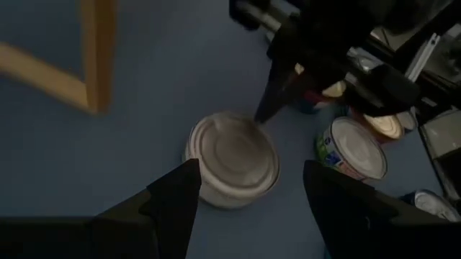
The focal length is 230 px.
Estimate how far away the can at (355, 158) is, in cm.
24.9
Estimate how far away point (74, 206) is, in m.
0.163
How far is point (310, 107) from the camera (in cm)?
31.8
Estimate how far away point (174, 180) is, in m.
0.082
